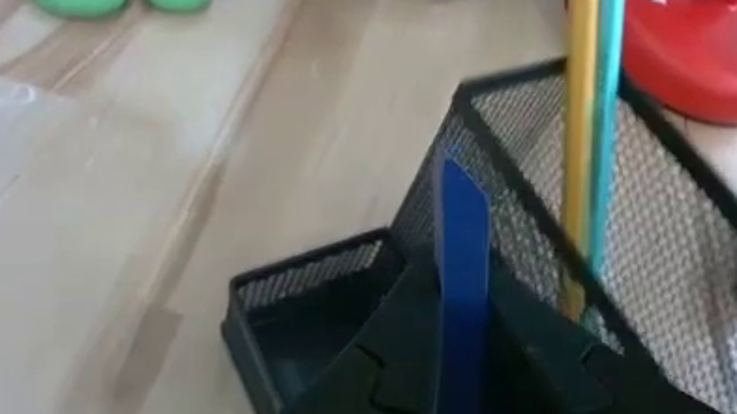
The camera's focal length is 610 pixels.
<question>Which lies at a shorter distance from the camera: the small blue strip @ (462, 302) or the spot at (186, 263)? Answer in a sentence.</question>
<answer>Between the small blue strip @ (462, 302) and the spot at (186, 263), the one closer to the camera is the small blue strip @ (462, 302).</answer>
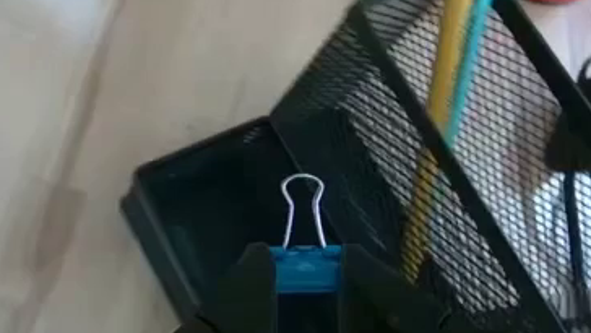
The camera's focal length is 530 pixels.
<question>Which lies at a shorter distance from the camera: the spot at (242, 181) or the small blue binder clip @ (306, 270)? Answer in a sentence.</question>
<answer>Between the spot at (242, 181) and the small blue binder clip @ (306, 270), the one closer to the camera is the small blue binder clip @ (306, 270).</answer>
